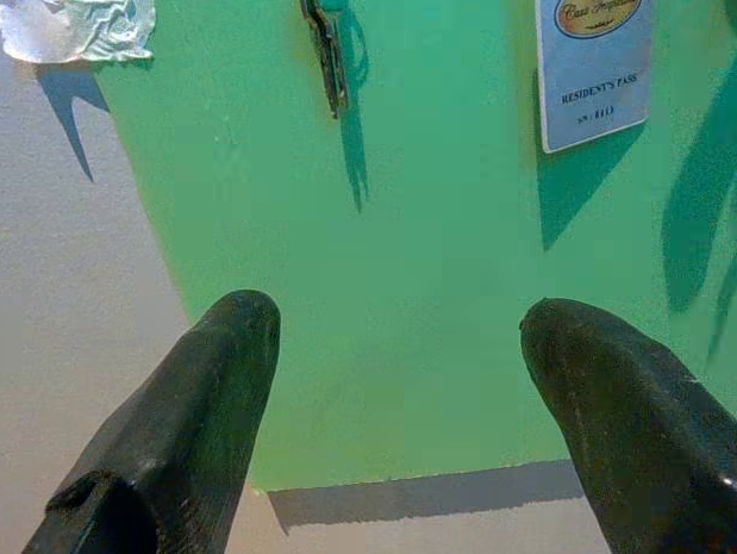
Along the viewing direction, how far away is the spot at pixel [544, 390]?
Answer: roughly 9.5 cm
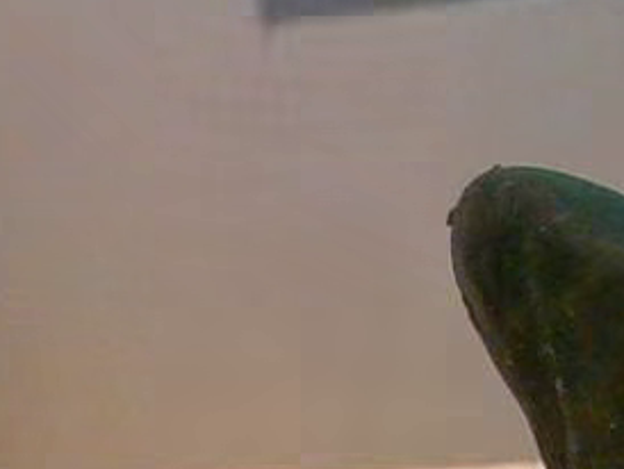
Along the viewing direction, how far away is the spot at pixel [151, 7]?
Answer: roughly 47.2 cm
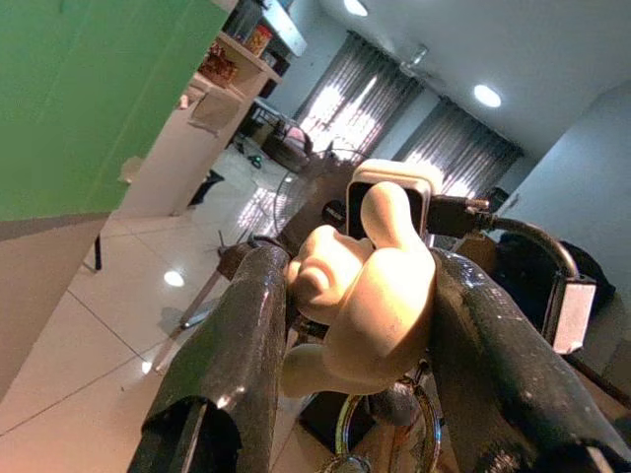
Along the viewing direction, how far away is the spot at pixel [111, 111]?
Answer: roughly 47.3 cm
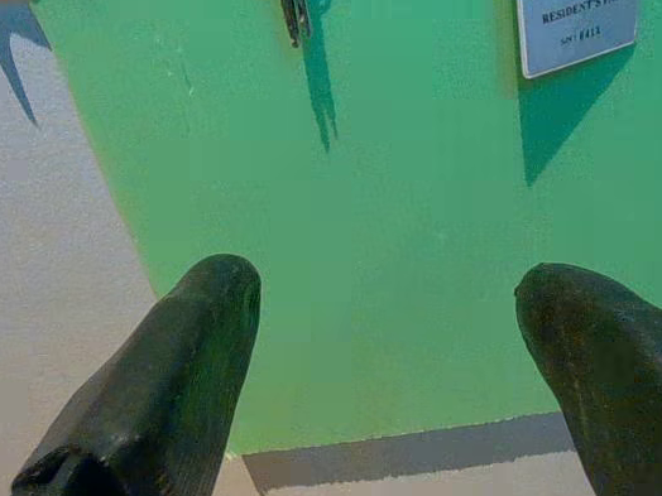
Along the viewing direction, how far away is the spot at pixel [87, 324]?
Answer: roughly 24.2 cm
